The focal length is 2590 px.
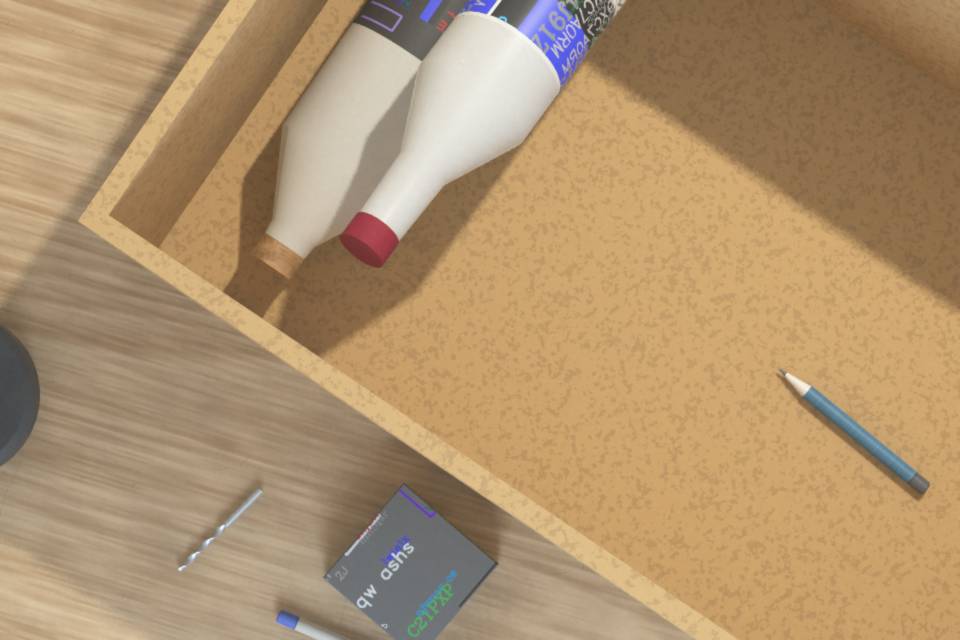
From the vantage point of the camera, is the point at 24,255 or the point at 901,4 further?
the point at 24,255

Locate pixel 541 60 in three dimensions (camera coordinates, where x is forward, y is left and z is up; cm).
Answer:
(151.2, -3.6, 15.2)

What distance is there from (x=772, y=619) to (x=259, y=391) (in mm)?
361

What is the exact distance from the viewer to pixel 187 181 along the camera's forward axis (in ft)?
5.324

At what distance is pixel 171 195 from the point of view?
5.255 ft

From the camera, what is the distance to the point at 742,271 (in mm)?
1675

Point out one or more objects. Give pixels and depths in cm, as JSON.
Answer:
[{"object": "bottle", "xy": [475, 104], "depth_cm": 149.6}, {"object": "pen", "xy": [859, 434], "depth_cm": 165.8}]

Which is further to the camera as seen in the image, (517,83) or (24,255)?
(24,255)

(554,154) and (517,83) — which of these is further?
(554,154)

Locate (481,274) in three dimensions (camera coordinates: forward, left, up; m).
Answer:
(1.675, -0.001, 0.029)

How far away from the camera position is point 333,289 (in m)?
1.674

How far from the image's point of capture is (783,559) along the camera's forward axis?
166.2 centimetres

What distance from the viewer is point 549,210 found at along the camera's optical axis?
1.678m

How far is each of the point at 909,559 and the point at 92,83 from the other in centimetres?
61.2

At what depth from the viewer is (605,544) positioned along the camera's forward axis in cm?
166.3

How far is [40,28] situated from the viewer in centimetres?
168.8

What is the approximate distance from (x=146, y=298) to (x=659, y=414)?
0.340 metres

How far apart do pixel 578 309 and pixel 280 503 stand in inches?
9.03
